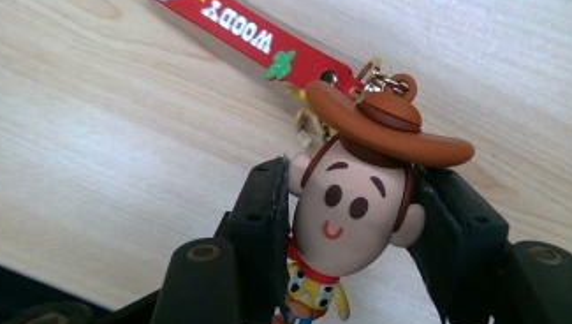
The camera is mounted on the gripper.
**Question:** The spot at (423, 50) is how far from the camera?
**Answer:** 17.1 centimeters

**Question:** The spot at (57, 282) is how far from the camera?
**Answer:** 19.8 centimeters

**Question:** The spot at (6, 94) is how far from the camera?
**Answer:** 19.3 centimeters

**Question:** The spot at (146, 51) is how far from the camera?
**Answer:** 18.4 centimeters

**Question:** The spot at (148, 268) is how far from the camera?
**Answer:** 19.2 centimeters

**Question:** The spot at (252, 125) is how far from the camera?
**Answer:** 18.1 centimeters

